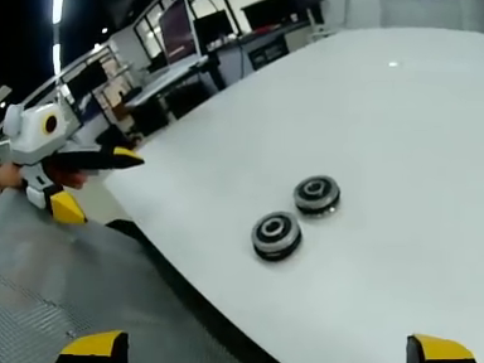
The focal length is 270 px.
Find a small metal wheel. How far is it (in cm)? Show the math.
Pixel: (277, 232)
Edge pixels: (252, 236), (300, 236)
Size in the image = 300 - 252 = 48 px
True size: about 4.1 cm
Depth = focal length * true size / size in the image = 270 * 4.1 / 48 = 23.1 cm
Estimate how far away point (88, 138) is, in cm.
302.2
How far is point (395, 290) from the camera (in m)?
0.17
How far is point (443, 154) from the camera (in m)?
0.24
